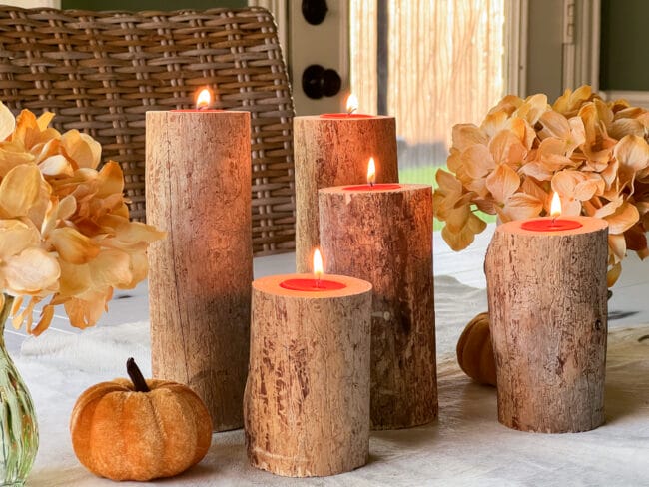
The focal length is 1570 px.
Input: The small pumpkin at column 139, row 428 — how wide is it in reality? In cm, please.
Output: Probably around 8 cm.
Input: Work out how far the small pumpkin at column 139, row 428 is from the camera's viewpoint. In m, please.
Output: 0.92 m.
